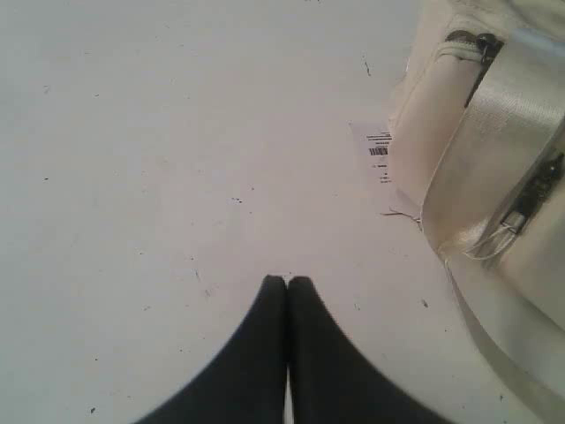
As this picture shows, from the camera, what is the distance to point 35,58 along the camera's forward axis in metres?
0.455

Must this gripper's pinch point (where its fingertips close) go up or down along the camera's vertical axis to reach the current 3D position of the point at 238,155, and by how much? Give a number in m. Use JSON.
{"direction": "up", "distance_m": 0.061}

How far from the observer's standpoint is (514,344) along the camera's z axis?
0.215 metres

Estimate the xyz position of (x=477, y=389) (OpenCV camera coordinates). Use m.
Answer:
(0.096, 0.096, 0.215)

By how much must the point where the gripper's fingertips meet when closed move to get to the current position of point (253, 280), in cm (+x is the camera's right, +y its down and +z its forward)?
(-1.8, 2.1, 13.9)

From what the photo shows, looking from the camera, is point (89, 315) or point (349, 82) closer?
point (89, 315)

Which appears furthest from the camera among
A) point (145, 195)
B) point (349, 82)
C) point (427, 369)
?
point (349, 82)

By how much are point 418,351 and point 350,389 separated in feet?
0.592

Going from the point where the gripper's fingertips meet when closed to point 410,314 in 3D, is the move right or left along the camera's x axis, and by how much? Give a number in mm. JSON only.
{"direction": "right", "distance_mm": 68}

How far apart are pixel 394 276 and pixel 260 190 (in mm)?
107

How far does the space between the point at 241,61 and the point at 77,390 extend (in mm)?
338

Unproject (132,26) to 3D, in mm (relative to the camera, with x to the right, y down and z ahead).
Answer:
(-176, -196, 519)

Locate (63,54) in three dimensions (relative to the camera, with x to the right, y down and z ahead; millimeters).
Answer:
(-230, -146, 464)

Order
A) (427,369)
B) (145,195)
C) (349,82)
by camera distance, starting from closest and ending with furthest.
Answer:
(427,369)
(145,195)
(349,82)

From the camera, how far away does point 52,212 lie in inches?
11.51

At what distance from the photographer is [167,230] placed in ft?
0.941

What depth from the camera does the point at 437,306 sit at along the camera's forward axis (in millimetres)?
241

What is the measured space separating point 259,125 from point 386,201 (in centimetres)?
12.7

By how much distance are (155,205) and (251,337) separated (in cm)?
23.3

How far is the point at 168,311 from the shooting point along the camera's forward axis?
0.241 meters

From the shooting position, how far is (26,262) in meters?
0.262

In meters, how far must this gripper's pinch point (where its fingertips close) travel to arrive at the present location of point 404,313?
0.140

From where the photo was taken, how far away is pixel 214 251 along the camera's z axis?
0.274 meters

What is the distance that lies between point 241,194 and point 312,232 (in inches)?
2.29

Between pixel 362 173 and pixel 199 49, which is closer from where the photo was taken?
pixel 362 173

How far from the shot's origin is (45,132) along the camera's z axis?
0.355 m

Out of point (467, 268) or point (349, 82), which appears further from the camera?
point (349, 82)
